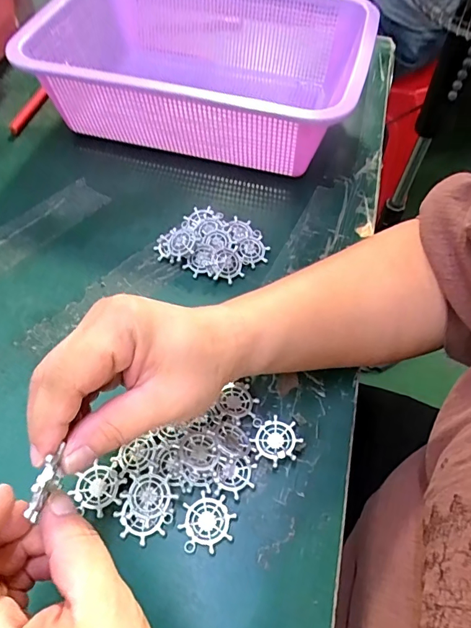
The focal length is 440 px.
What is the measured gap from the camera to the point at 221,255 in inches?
13.84

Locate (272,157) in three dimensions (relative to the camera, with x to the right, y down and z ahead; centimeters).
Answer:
(3.3, -13.7, 40.1)

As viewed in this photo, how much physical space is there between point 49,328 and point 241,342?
170 mm

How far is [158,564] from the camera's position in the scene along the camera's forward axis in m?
0.234

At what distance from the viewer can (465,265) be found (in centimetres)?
26.7

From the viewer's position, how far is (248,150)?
404mm

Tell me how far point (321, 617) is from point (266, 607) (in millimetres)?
30

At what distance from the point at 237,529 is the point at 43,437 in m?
0.129

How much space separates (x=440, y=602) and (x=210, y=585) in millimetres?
116

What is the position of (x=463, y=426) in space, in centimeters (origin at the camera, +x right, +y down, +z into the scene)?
(12.3, 6.1, 23.3)

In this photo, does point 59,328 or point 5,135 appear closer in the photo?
point 59,328

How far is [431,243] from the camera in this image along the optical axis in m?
0.288

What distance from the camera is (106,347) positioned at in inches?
7.35

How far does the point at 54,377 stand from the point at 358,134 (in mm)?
401

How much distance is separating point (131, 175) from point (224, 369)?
10.69 inches

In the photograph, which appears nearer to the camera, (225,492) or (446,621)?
(446,621)

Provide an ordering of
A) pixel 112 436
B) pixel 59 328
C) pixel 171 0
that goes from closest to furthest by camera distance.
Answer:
pixel 112 436
pixel 59 328
pixel 171 0

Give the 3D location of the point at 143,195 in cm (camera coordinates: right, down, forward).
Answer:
(-8.4, -10.6, 40.8)

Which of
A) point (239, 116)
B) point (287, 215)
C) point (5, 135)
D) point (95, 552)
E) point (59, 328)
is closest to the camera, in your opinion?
point (95, 552)

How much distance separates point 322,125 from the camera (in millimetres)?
349

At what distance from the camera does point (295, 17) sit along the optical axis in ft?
1.558

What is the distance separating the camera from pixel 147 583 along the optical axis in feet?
0.753

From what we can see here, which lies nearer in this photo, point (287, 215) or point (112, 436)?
point (112, 436)
